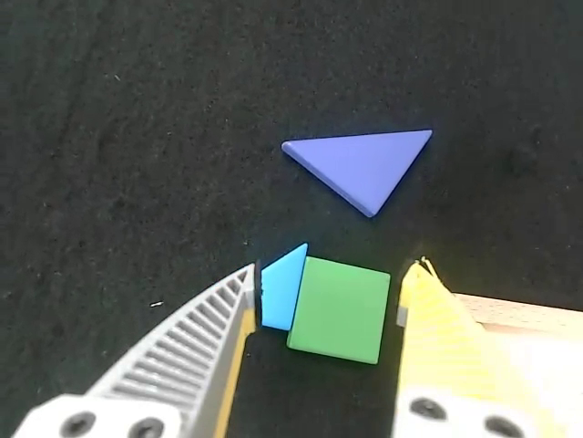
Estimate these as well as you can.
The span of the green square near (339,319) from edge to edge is 3.4 centimeters.
